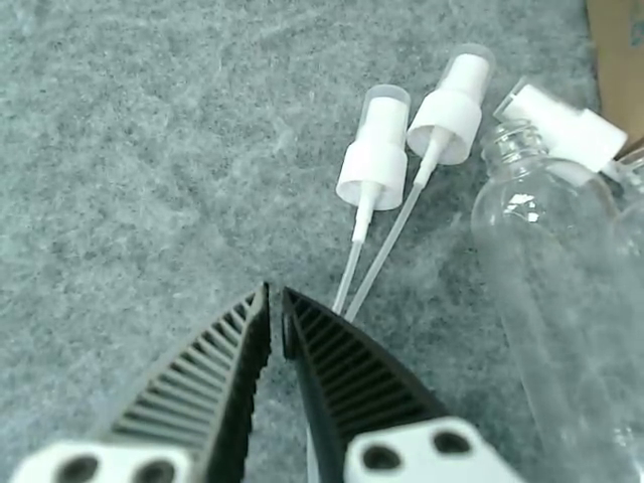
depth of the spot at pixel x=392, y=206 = 0.150 meters
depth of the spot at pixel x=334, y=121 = 0.167 meters
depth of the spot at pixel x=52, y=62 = 0.176 meters
